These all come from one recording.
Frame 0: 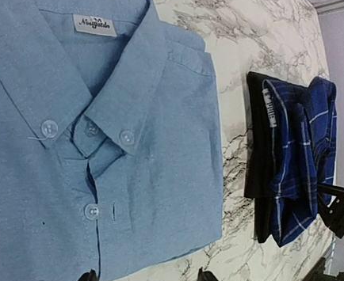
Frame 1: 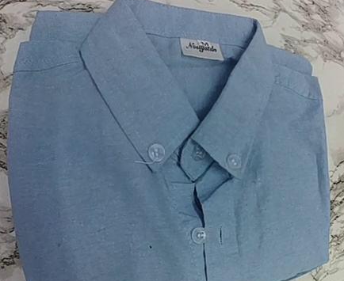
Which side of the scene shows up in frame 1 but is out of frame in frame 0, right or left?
Left.

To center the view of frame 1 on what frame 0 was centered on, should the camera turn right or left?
Right.

